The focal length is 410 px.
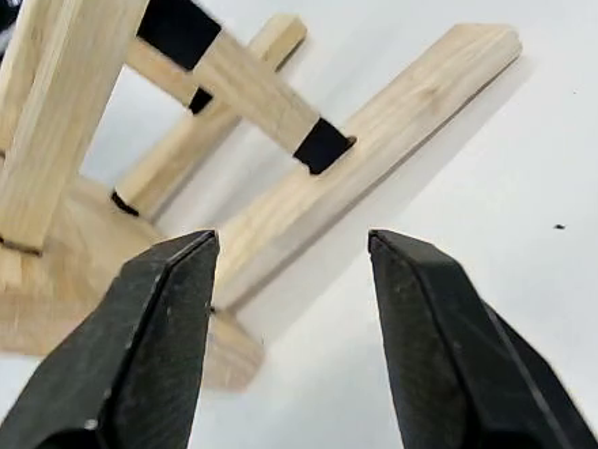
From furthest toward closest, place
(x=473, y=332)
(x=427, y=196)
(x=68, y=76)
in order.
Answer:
1. (x=427, y=196)
2. (x=68, y=76)
3. (x=473, y=332)

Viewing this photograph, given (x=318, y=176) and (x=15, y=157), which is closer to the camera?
(x=15, y=157)

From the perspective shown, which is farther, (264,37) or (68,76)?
(264,37)

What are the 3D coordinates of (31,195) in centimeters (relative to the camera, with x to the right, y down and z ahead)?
(-9.9, -1.1, 15.3)

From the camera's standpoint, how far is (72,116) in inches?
5.84

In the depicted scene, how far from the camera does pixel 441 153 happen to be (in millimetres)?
228

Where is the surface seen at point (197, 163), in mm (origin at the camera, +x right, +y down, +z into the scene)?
(-92, -55, 373)

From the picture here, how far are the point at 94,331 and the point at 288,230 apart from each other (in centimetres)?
16.3

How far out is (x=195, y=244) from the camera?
8.8 centimetres

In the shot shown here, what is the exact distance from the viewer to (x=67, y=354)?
2.32 inches

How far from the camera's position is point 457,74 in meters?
0.220

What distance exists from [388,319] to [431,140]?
0.568ft

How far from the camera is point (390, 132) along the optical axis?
0.222 m

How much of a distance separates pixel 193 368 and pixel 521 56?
0.248m

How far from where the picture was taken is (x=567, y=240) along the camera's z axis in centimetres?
17.7

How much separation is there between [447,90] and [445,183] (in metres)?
0.050

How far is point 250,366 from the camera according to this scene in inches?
8.42

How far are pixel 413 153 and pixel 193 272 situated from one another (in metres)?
0.185

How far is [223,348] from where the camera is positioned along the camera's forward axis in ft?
0.662

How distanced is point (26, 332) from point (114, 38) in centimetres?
10.7

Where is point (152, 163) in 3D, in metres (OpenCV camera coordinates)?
(-0.120, -0.049, 0.336)

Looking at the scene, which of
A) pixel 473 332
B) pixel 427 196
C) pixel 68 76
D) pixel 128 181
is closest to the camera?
pixel 473 332
